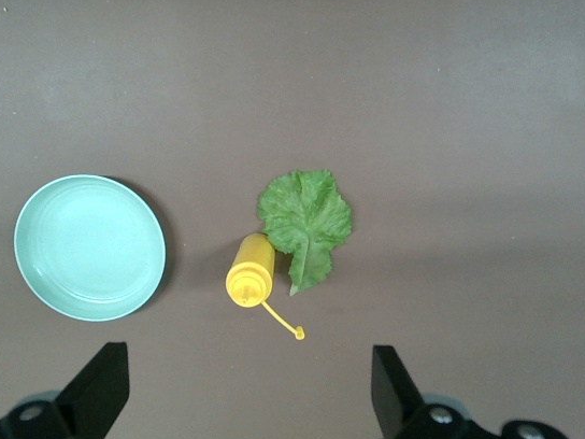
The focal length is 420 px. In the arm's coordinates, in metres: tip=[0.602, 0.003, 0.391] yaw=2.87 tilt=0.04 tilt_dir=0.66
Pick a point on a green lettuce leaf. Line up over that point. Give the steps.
Green lettuce leaf: at (305, 216)
Where the gripper would land: (276, 206)
Gap right in the image ≈ 0.038 m
Gap up in the image ≈ -0.013 m
Image right, in the arm's axes = (cos(yaw), sin(yaw)) = (cos(2.87), sin(2.87)) = (-0.963, 0.268)
Image up, in the arm's axes = (-sin(yaw), cos(yaw)) = (-0.268, -0.963)
Move = gap right × image right + gap up × image up = 0.038 × (-0.963, 0.268) + (-0.013) × (-0.268, -0.963) = (-0.033, 0.023) m
New position = tip + move = (0.602, 0.003) + (-0.033, 0.023) = (0.569, 0.026) m
Distance to move = √((-0.033)² + 0.023²) = 0.040 m
Lined up to begin with (within 0.02 m)? 0.040 ≥ 0.02, so no
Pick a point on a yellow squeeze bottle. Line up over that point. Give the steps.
Yellow squeeze bottle: at (251, 275)
Where the gripper would land: (276, 206)
Gap right in the image ≈ -0.023 m
Gap up in the image ≈ -0.048 m
Image right, in the arm's axes = (cos(yaw), sin(yaw)) = (cos(2.87), sin(2.87)) = (-0.963, 0.268)
Image up, in the arm's axes = (-sin(yaw), cos(yaw)) = (-0.268, -0.963)
Move = gap right × image right + gap up × image up = -0.023 × (-0.963, 0.268) + (-0.048) × (-0.268, -0.963) = (0.035, 0.040) m
New position = tip + move = (0.602, 0.003) + (0.035, 0.040) = (0.637, 0.043) m
Distance to move = √(0.035² + 0.040²) = 0.053 m
Lined up to begin with (within 0.02 m)? 0.053 ≥ 0.02, so no
